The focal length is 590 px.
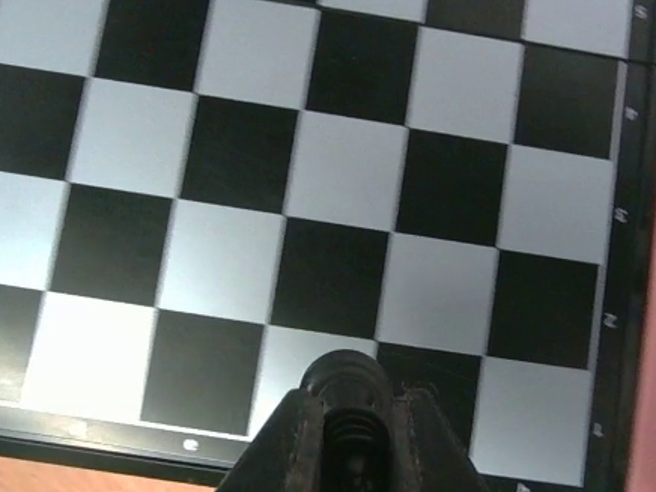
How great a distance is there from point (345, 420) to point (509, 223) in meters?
0.10

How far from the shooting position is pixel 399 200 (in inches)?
6.78

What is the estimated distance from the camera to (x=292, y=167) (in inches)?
6.78

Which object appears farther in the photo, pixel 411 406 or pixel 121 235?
pixel 121 235

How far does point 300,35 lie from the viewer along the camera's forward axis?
0.17 m

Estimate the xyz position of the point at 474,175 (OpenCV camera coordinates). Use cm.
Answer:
(4.4, -2.1, 17.3)

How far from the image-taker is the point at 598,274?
172mm

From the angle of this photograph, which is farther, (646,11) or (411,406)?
(646,11)

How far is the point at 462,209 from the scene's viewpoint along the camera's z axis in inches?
6.78

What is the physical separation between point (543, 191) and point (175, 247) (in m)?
0.11

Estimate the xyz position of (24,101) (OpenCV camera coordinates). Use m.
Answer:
(-0.089, -0.042, 0.173)

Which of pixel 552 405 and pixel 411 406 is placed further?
pixel 552 405

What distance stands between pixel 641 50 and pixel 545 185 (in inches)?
2.12

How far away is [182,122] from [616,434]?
0.511 ft

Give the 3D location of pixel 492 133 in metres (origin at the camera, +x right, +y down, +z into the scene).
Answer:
(0.049, -0.034, 0.173)

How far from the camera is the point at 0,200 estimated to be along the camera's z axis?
0.17 m

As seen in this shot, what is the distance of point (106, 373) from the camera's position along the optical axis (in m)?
0.17

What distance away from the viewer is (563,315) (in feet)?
0.56

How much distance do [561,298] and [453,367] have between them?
0.04 meters

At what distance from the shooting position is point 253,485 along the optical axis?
6.5 cm
